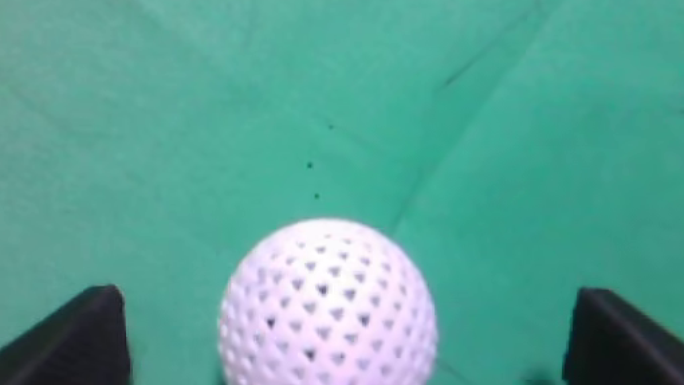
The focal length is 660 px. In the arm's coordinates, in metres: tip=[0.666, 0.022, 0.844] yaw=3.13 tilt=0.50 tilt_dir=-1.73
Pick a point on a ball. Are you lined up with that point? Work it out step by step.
Ball: pixel (329, 336)
Going straight down, the gripper lands at: (353, 337)
Offset right in the picture ≈ -0.005 m
Offset up in the picture ≈ 0.003 m
Picture right, in the arm's axes = (cos(yaw), sin(yaw)) = (cos(3.13), sin(3.13)) = (-1.000, 0.012)
Picture up, in the arm's axes = (-sin(yaw), cos(yaw)) = (-0.012, -1.000)
Move = offset right × picture right + offset up × picture up = -0.005 × (-1.000, 0.012) + 0.003 × (-0.012, -1.000) = (0.005, -0.003) m
New position = tip + move = (0.666, 0.022) + (0.005, -0.003) = (0.671, 0.019) m
Distance to move = √(0.005² + (-0.003)²) = 0.006 m
Lined up (within 0.02 m)? 0.006 < 0.02, so yes
